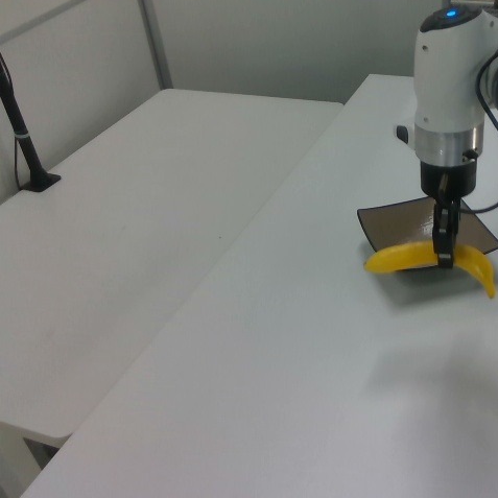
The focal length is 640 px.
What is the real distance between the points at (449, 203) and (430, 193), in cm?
2.8
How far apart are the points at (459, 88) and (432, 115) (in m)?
0.05
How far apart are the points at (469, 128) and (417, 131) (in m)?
0.07
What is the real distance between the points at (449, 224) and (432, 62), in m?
0.24
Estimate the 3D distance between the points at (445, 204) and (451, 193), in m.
0.02
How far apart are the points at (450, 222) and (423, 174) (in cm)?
7.9
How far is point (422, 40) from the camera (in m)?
0.74
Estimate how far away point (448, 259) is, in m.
0.91
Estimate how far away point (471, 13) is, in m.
0.72
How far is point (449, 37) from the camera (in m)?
0.72
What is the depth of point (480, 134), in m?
0.80
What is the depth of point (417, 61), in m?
0.76
